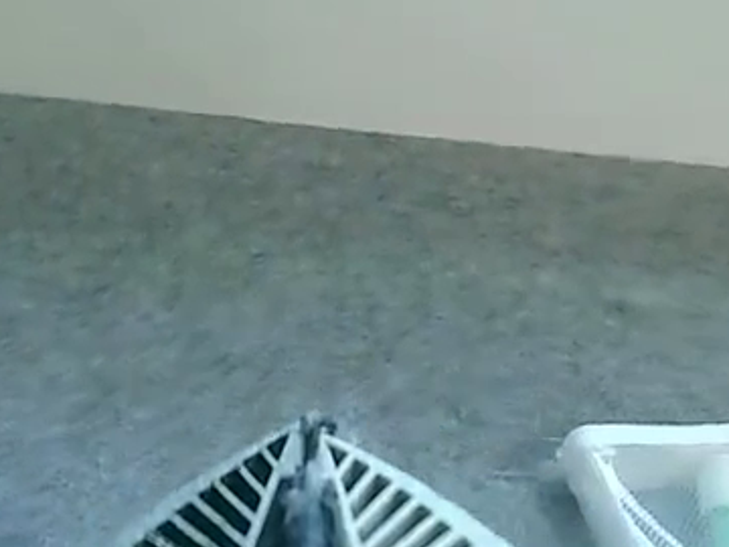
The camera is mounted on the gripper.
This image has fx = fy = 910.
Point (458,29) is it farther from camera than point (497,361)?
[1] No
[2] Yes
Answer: 2
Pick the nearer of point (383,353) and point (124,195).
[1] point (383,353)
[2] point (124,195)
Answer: 1
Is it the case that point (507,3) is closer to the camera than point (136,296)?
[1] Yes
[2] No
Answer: 2
